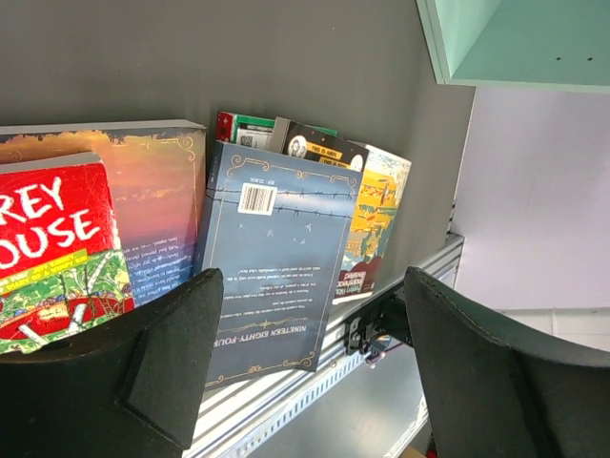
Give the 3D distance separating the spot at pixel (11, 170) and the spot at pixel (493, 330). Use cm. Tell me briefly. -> From the spot at pixel (11, 170) to the spot at pixel (493, 330) it is 21.3 cm.
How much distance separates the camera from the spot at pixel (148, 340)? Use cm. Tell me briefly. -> The depth of the spot at pixel (148, 340) is 8.3 cm.
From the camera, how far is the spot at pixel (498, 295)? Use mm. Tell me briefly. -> The camera is separated from the spot at pixel (498, 295) by 813 mm.
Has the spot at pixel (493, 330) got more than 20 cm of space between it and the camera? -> no
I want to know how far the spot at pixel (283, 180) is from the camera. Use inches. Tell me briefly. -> The spot at pixel (283, 180) lies at roughly 11.9 in from the camera.
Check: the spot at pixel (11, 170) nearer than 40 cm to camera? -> yes
